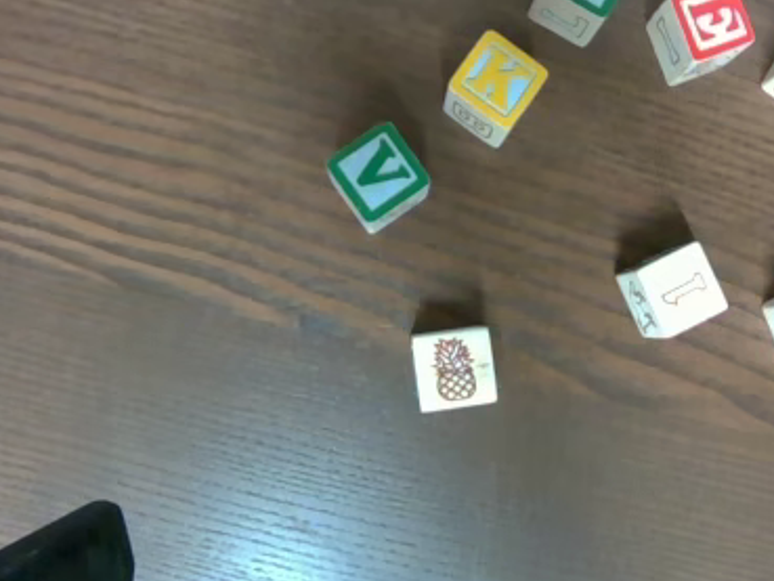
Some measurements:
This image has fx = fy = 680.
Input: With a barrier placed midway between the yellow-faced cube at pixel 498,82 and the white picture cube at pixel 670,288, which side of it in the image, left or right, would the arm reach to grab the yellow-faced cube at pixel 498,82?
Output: left
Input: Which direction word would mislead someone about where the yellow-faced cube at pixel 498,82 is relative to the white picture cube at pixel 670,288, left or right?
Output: right
